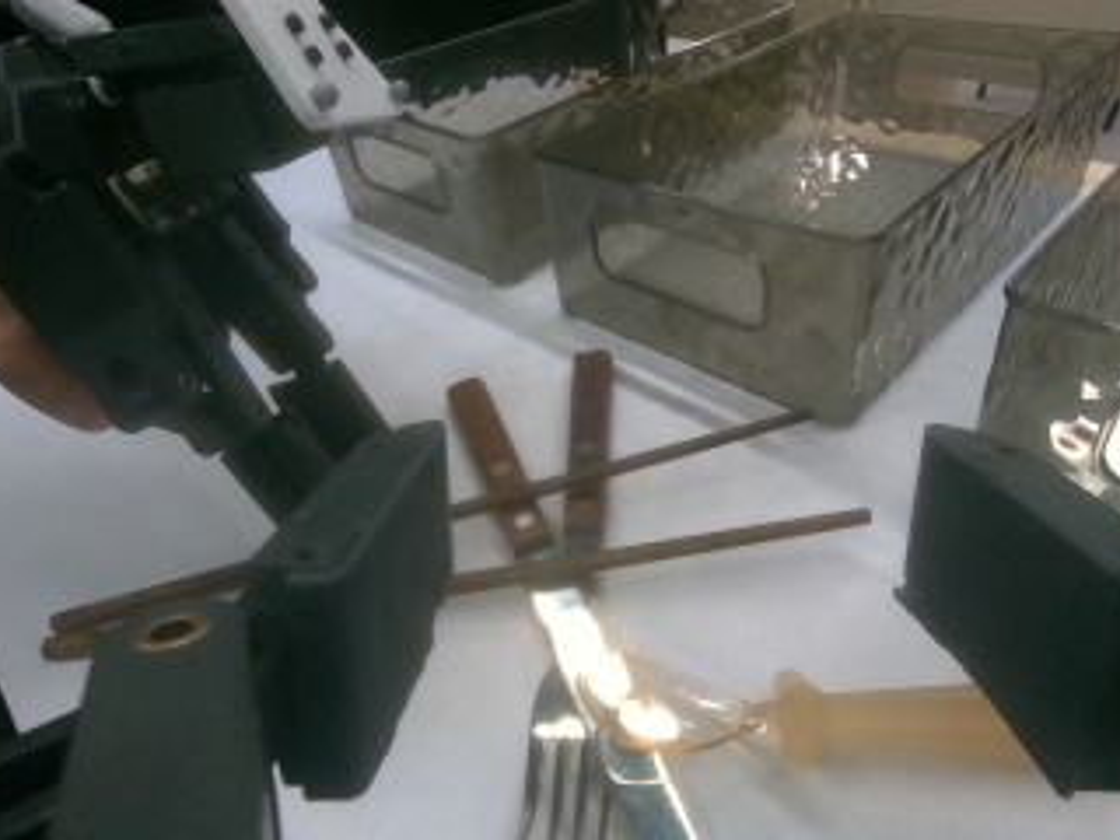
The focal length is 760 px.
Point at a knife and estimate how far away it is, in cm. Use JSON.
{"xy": [642, 782], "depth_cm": 18.6}
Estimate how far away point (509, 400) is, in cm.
31.1
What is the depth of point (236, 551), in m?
0.26
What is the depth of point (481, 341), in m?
0.35
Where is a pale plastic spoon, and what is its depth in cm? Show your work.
Position in the image: (670, 715)
Edges: (799, 765), (806, 684)
Apparent size = sqrt((806 - 799)^2 + (765 - 684)^2) = 81 px
Real size ≈ 1.9 cm
Distance = focal length * real size / apparent size = 760 * 1.9 / 81 = 17.8 cm
